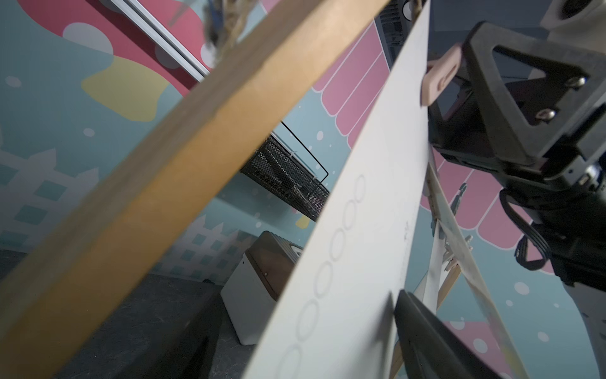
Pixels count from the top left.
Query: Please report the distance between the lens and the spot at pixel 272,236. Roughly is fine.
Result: Roughly 60 cm
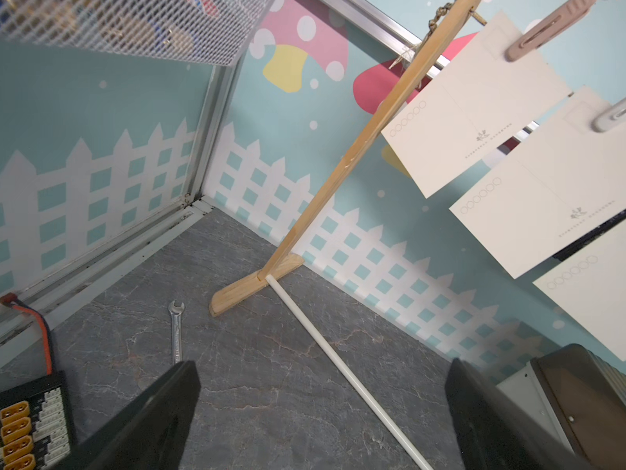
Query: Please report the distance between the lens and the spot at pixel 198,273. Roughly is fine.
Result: Roughly 43 cm
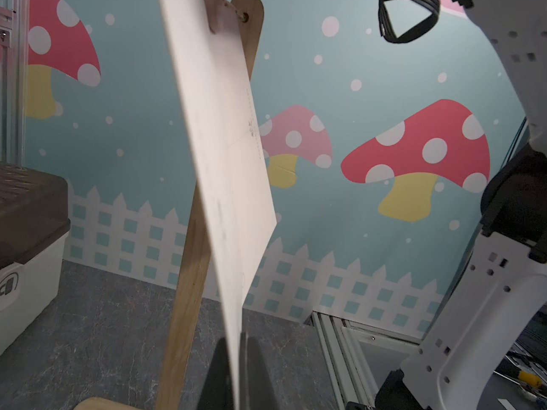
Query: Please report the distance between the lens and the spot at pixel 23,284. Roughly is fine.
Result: Roughly 35 cm
